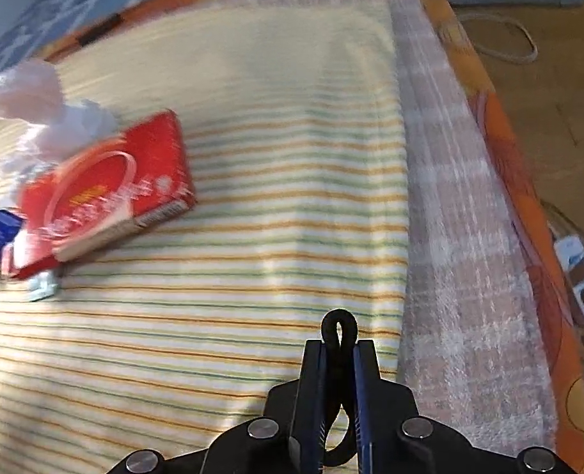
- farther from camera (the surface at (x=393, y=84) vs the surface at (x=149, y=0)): The surface at (x=149, y=0)
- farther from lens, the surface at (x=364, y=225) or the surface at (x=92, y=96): The surface at (x=92, y=96)
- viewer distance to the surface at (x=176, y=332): 20.1 centimeters
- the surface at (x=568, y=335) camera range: 16.2 centimeters
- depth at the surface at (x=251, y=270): 20.7 centimeters
